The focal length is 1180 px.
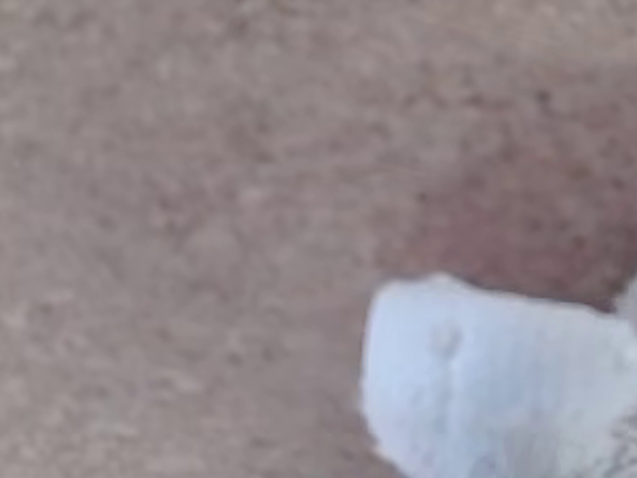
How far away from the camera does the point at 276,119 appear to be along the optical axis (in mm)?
88

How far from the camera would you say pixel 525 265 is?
0.096m

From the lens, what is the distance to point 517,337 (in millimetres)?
104

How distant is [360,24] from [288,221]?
0.016 metres

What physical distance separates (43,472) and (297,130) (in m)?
0.038

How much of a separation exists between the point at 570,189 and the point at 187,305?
0.032 metres

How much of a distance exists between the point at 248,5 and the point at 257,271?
0.070 feet

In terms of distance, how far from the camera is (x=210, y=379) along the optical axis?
96mm

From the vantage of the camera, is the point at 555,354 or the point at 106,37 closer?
the point at 106,37

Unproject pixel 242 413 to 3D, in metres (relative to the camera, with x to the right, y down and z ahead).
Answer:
(-0.007, 0.015, 0.097)

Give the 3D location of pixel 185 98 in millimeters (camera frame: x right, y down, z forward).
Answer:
(-10, -11, 87)

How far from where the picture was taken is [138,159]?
8.9cm

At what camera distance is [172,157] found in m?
0.089

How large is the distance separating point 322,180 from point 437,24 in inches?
0.59

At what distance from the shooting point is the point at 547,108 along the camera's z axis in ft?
0.291

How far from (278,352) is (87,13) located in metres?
0.032

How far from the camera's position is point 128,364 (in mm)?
95

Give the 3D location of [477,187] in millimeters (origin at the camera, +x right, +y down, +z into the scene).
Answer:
(12, -4, 91)

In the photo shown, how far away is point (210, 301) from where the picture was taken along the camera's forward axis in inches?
3.68
